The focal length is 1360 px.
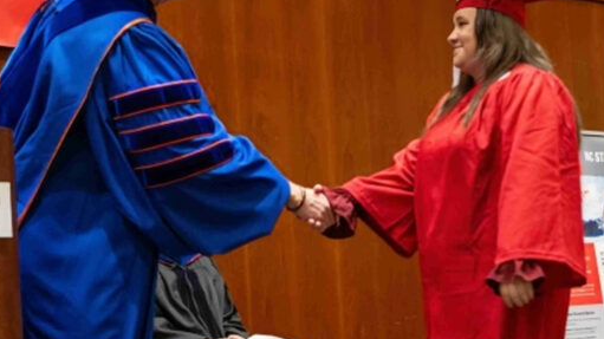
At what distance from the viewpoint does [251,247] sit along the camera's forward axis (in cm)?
615

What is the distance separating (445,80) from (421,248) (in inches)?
160

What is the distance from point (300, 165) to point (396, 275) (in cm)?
87

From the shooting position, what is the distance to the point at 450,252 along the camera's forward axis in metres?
3.23

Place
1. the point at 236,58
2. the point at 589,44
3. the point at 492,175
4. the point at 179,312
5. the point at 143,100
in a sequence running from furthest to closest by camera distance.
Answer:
the point at 589,44
the point at 236,58
the point at 179,312
the point at 492,175
the point at 143,100

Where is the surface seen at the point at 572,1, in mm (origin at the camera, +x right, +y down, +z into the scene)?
(1617, -1007, 8391)

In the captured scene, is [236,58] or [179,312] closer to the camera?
[179,312]

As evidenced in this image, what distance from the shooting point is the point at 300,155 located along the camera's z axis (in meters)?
6.47

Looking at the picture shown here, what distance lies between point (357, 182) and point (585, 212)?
4.22 m

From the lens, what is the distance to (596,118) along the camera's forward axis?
848cm

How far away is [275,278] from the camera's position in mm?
6246

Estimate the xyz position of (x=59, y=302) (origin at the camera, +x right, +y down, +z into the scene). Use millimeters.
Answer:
(-480, 265, 2664)

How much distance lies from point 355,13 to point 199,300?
2.22m

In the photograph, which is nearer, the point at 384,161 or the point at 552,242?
the point at 552,242

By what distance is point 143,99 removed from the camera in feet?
8.97

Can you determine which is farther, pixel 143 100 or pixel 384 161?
pixel 384 161

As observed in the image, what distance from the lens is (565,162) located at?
3169mm

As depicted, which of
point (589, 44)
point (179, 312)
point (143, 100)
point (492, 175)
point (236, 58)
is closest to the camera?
point (143, 100)

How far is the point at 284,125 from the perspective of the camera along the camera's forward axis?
21.0 ft

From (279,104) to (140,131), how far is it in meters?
3.68

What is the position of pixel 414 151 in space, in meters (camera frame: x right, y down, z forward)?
(0.28, -0.04, 3.47)

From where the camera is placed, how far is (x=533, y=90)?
3.19m

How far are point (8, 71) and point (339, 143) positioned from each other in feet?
12.8
